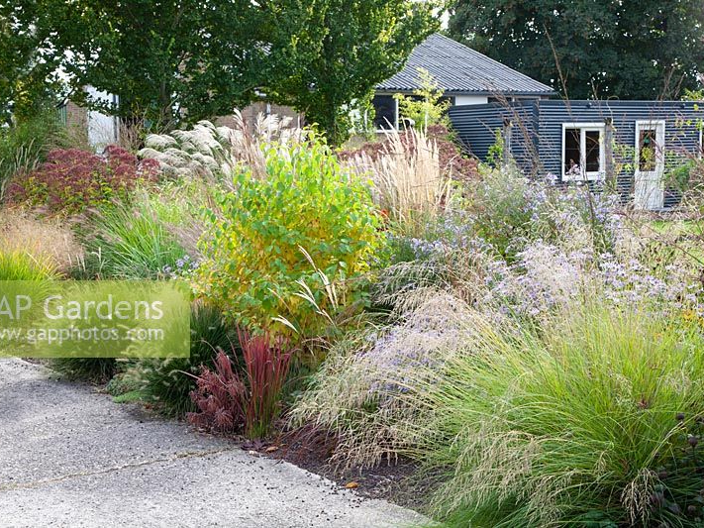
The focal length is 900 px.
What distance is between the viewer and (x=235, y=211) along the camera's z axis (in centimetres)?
622

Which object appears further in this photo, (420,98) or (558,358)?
(420,98)

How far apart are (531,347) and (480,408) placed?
75 cm

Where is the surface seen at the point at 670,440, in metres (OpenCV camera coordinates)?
(1.29, 0.71, 3.65)

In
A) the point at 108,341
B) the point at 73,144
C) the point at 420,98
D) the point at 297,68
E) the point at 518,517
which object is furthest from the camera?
the point at 420,98

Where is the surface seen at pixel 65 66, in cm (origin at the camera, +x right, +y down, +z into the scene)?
(-544, -374, 1706)

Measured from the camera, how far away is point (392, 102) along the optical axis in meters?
30.3

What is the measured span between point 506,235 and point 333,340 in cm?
181

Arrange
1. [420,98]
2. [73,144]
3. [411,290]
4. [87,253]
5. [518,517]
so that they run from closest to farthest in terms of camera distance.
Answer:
[518,517] < [411,290] < [87,253] < [73,144] < [420,98]

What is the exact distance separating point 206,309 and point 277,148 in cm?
189

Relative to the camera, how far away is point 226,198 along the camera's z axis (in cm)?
636

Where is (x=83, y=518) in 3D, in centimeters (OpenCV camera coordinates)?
(-123, 116, 411)

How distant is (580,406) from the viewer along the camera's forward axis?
143 inches

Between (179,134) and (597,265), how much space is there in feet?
23.1

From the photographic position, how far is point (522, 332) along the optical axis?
4.36 meters

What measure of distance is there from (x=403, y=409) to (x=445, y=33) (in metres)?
40.6

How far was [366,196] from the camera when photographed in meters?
6.59

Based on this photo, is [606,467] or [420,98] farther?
[420,98]

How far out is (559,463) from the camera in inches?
137

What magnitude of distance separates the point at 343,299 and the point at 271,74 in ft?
42.5

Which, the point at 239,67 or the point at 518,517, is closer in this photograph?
the point at 518,517

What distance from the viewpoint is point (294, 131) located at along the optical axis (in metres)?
9.87

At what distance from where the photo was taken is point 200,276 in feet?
22.0
